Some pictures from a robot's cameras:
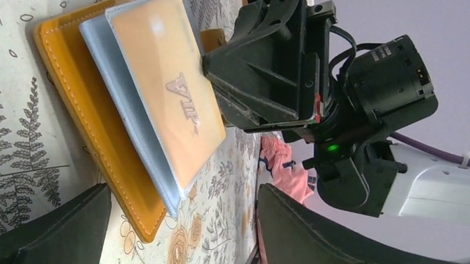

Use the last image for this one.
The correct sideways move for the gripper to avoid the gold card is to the right.
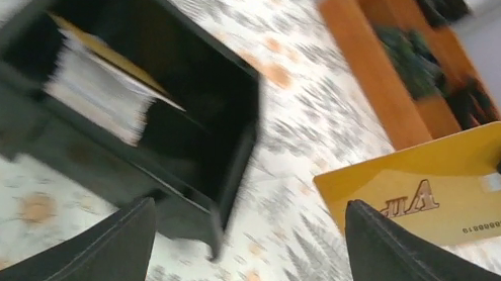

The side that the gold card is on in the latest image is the right.
